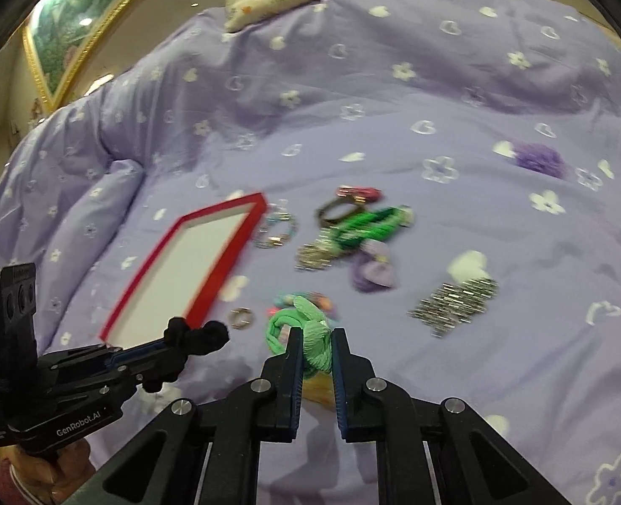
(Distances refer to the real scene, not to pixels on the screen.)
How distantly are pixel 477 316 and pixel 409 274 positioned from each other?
0.07 meters

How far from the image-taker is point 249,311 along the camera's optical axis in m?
0.25

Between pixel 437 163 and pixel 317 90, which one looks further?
pixel 317 90

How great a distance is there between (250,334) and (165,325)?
0.479 ft

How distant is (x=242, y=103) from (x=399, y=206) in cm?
45.0

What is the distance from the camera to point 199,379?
0.664 ft

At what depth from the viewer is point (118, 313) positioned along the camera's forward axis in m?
0.33

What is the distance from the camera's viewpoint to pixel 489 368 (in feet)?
0.42

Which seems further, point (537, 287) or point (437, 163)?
point (437, 163)

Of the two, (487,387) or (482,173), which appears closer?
(487,387)

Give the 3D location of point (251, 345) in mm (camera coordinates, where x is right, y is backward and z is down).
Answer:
(-54, -218, 83)

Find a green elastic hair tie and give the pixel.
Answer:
(304, 328)

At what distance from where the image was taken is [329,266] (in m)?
0.26

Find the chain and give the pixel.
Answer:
(452, 303)

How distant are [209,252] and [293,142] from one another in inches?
10.73

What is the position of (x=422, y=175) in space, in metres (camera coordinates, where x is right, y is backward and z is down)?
(0.141, -0.298, -0.099)

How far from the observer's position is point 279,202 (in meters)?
0.40

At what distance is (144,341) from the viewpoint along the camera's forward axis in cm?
28.2

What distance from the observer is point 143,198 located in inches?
27.09
